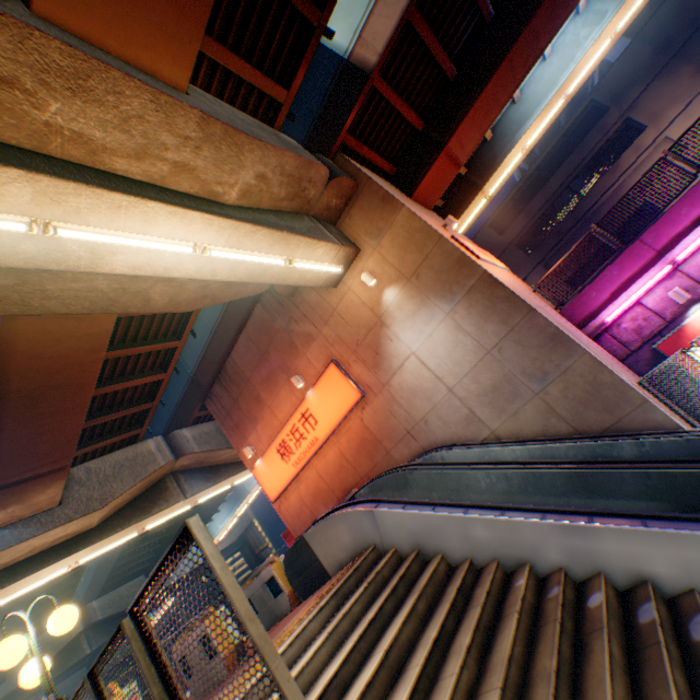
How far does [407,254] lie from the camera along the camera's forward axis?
33.2 ft

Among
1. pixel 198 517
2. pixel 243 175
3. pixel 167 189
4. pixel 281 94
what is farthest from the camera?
pixel 281 94

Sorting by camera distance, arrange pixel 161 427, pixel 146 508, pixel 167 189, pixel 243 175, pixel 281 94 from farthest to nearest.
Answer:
pixel 161 427, pixel 146 508, pixel 281 94, pixel 243 175, pixel 167 189

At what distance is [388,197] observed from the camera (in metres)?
10.2

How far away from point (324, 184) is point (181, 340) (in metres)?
7.64

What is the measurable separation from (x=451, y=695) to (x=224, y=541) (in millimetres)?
38856

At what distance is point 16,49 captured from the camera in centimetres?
407

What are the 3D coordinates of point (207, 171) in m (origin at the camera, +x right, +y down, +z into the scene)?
(-2.68, -3.36, 6.57)

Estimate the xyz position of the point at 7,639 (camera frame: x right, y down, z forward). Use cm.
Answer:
(-360, 304, 367)

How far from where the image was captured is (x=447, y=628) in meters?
4.34

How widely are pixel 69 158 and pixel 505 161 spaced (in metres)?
17.4

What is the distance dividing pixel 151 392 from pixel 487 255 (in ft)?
46.9

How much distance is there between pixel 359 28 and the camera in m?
10.2

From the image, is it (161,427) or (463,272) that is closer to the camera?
(463,272)

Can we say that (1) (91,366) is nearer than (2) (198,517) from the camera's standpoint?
No

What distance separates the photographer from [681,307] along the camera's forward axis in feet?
33.2

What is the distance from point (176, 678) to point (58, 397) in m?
9.74

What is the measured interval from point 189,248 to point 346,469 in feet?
28.8

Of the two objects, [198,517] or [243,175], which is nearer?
[198,517]

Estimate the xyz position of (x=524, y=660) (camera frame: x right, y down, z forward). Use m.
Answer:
(1.87, 3.32, 3.75)

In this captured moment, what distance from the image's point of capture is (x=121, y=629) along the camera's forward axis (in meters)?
2.47

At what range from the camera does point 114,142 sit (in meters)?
5.32

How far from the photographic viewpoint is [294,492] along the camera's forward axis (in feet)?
45.3
